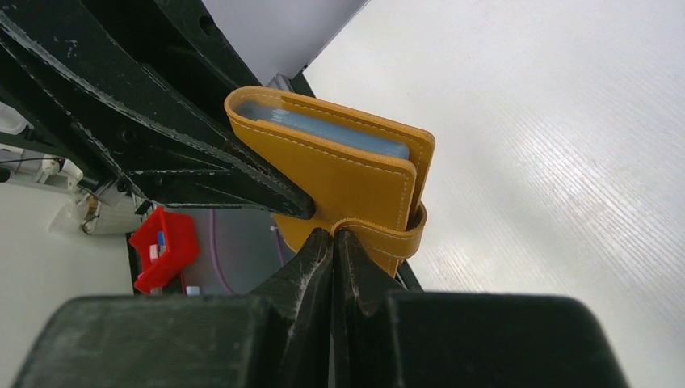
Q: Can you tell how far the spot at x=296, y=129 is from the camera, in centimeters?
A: The camera is 12 centimeters from the spot at x=296, y=129.
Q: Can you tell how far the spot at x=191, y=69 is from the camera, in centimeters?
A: The camera is 14 centimeters from the spot at x=191, y=69.
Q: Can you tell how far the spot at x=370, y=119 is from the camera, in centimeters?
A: The camera is 12 centimeters from the spot at x=370, y=119.
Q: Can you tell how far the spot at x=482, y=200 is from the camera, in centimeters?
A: The camera is 43 centimeters from the spot at x=482, y=200.
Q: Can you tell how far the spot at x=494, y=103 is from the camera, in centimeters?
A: The camera is 45 centimeters from the spot at x=494, y=103.
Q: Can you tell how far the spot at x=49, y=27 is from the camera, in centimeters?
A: The camera is 10 centimeters from the spot at x=49, y=27.
